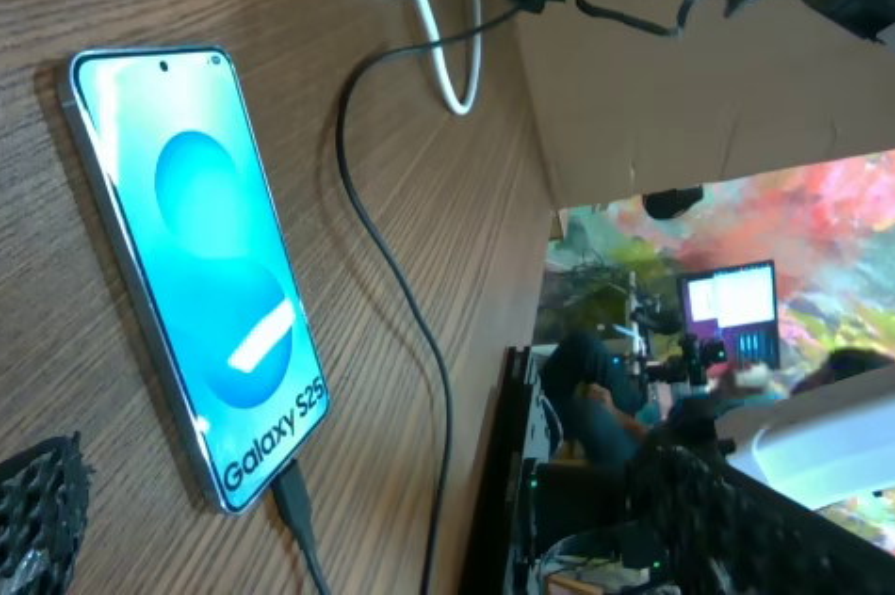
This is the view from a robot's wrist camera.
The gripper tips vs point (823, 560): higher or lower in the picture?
Higher.
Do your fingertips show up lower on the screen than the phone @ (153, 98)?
Yes.
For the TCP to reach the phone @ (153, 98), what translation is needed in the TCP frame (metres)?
0.068 m to the left, 0.035 m up, 0.112 m forward.
